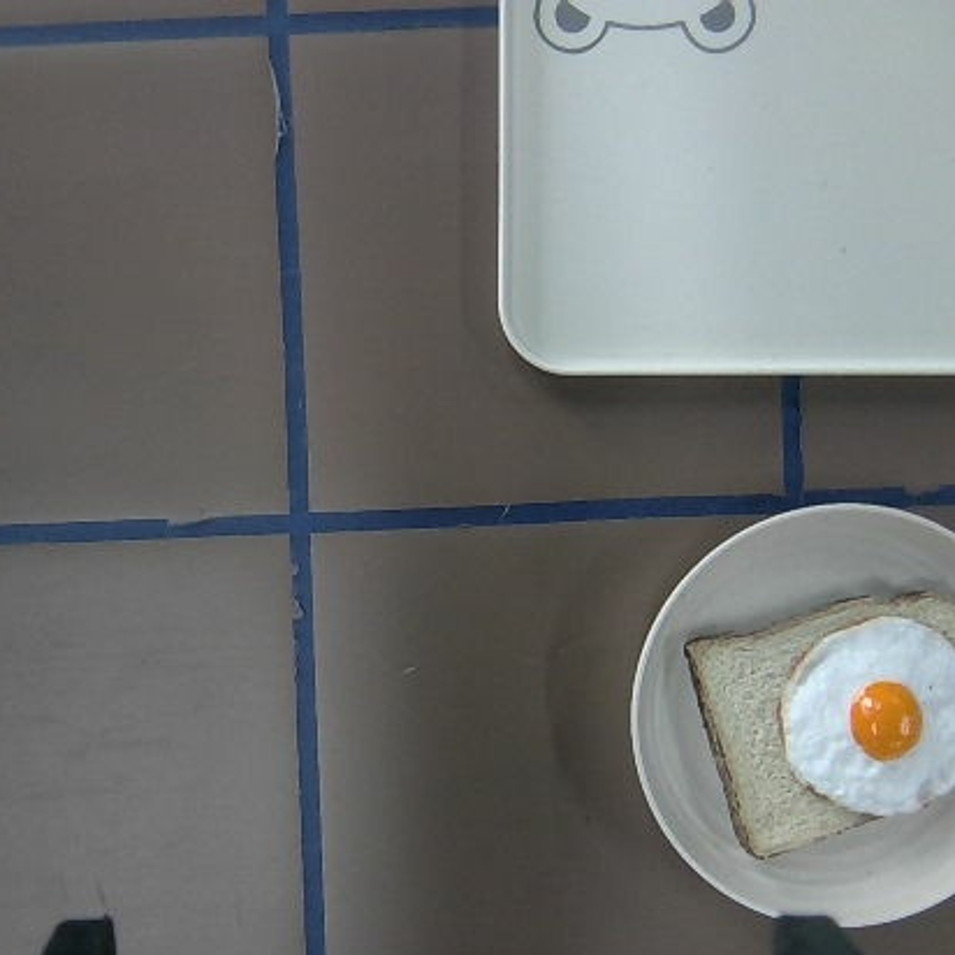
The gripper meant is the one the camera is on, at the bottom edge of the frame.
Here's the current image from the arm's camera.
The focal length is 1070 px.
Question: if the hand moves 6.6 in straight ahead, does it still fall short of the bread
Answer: Yes.

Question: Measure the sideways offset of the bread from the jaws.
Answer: Right: 6.6 in.

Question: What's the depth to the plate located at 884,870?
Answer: 20.3 in.

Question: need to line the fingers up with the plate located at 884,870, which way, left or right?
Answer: Right.

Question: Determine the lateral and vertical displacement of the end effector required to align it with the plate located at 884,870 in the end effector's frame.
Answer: Right: 9.5 in and down: 5.1 in.

